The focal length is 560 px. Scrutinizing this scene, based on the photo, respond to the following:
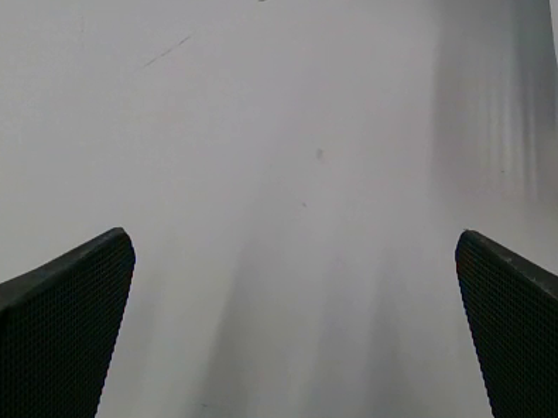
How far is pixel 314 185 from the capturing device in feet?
0.84

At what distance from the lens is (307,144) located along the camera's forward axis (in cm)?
26.9

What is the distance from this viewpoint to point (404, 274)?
9.10 inches

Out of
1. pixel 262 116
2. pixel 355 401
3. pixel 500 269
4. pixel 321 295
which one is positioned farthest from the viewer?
pixel 262 116

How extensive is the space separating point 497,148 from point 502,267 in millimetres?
155

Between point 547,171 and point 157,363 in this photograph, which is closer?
point 157,363

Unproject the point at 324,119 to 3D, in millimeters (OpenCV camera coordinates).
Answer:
(23, -45, 276)

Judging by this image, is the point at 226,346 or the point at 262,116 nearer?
the point at 226,346

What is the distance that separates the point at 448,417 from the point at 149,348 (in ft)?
0.39

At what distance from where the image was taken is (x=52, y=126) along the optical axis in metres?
0.29

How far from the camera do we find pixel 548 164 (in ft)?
0.82

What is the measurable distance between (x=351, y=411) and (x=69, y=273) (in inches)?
5.10

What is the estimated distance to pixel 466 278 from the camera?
14.5cm

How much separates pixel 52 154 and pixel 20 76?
6.3 cm

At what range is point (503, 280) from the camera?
0.12 m

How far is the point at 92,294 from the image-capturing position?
0.419 ft

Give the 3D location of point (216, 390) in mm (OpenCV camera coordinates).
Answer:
(-23, 69, 215)

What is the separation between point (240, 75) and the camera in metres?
0.30

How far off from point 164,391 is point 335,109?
0.503 feet

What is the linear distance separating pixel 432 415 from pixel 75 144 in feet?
0.68

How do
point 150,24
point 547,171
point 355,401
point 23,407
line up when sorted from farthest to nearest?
point 150,24
point 547,171
point 355,401
point 23,407

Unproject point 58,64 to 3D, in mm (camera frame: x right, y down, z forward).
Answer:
(-124, -82, 311)

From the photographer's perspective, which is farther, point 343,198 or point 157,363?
point 343,198
